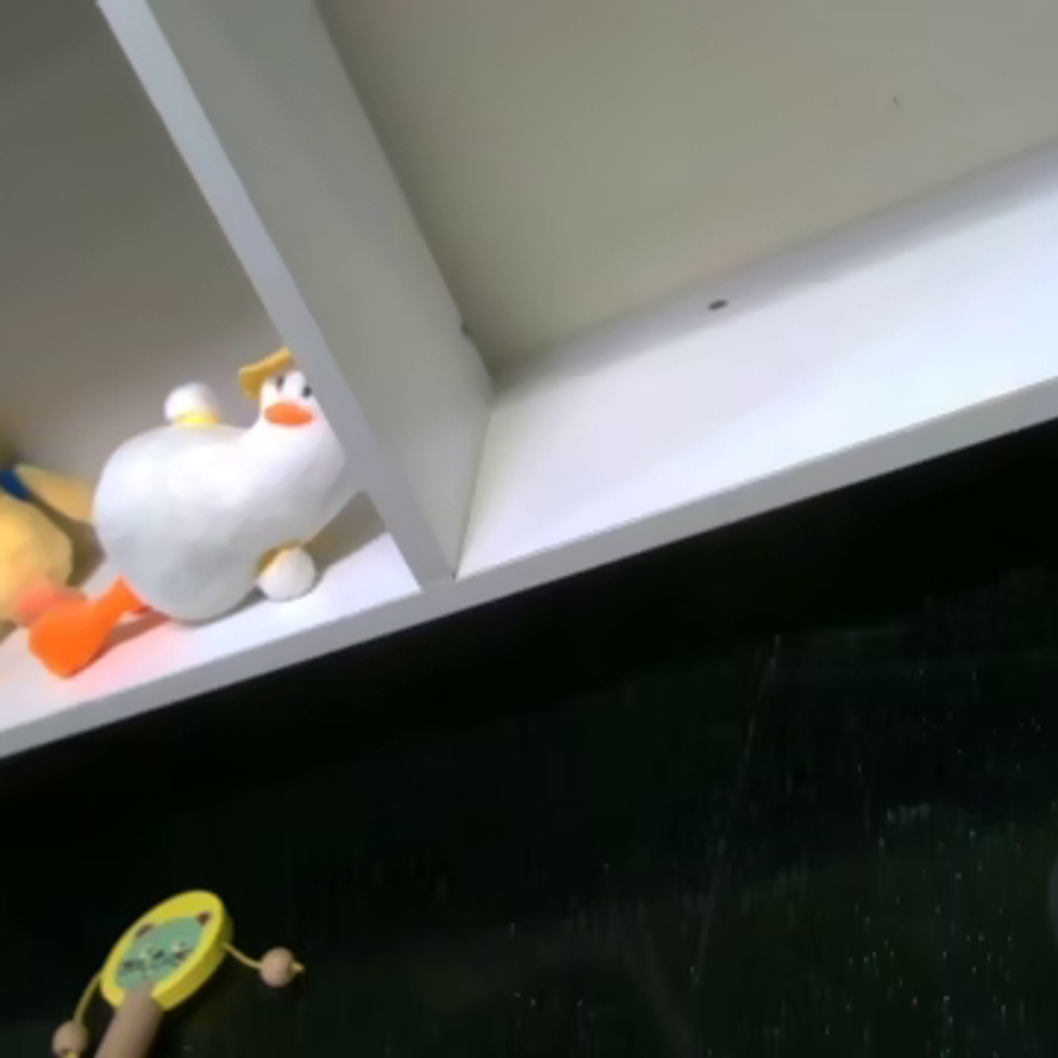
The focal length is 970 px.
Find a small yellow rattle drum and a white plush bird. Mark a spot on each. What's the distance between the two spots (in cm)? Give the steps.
Small yellow rattle drum: at (174, 944), depth ≈ 35.0 cm
White plush bird: at (221, 495), depth ≈ 34.8 cm
Gap across the image ≈ 16.5 cm
Depth gap = 35.0 − 34.8 = 0.2 cm
Distance = √(gap across the image² + depth gap²) = √(16.5² + 0.2²) = 16.5 cm
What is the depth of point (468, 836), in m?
0.346
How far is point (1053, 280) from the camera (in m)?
0.313
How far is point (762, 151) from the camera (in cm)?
42.8
